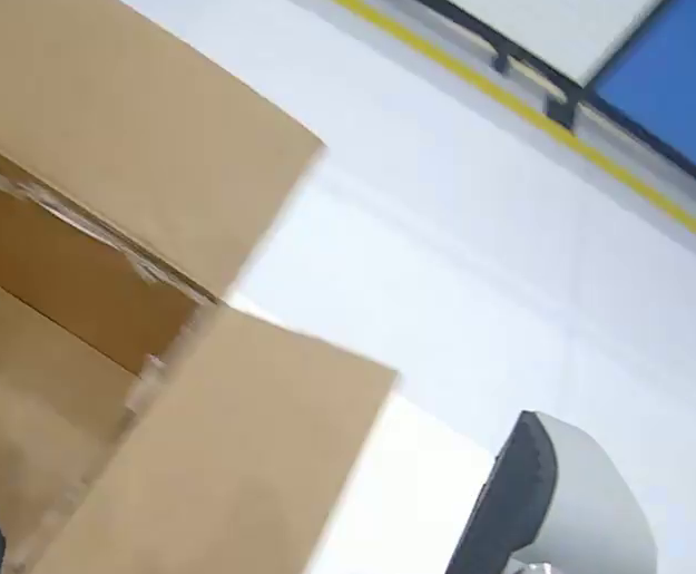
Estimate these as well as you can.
I want the one farther from the camera, point (287, 272) or point (147, 235).
Answer: point (287, 272)
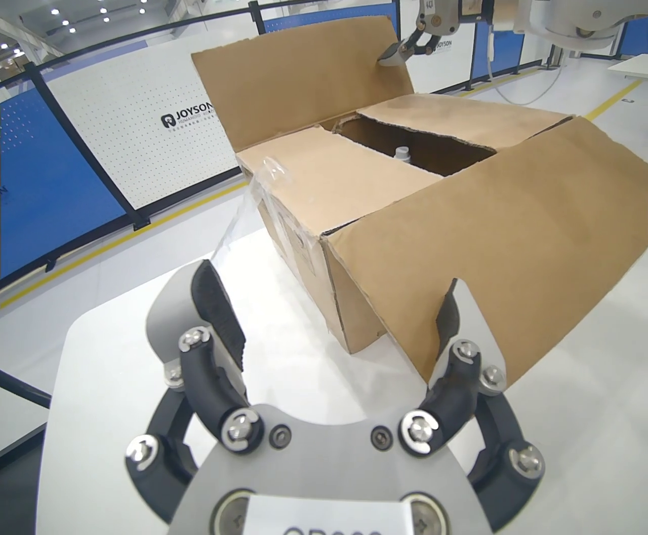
I want the one farther from the camera, point (140, 322) or point (115, 38).
Answer: point (115, 38)
